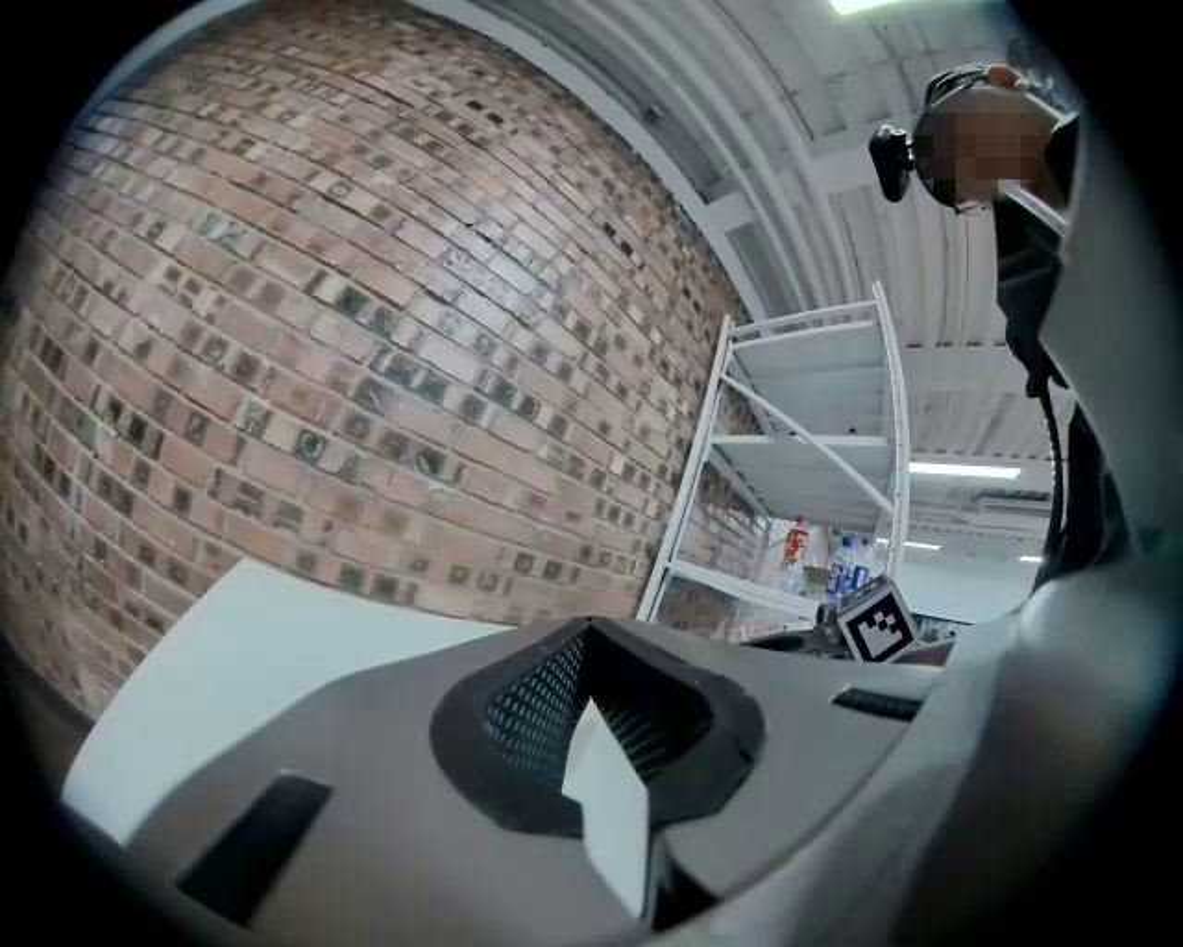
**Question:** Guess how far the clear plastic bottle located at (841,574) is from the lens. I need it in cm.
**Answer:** ~61.2 centimeters

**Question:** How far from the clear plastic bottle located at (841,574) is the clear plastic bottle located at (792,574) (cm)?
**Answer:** ~17.2 centimeters

